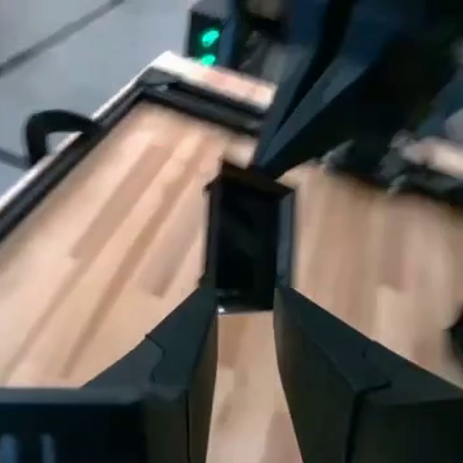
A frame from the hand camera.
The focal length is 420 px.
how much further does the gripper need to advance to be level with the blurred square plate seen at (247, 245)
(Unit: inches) 2.4 inches.
